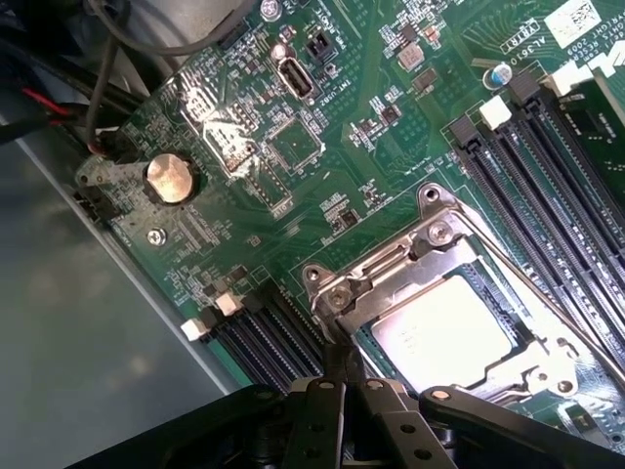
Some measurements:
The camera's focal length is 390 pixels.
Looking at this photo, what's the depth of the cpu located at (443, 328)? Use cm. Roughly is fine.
15

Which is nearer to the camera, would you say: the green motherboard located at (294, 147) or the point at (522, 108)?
point at (522, 108)

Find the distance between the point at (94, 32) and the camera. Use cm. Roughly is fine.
17

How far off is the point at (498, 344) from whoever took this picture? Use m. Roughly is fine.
0.15

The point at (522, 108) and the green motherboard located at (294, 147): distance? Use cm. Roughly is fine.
8

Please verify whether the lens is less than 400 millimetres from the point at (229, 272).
yes

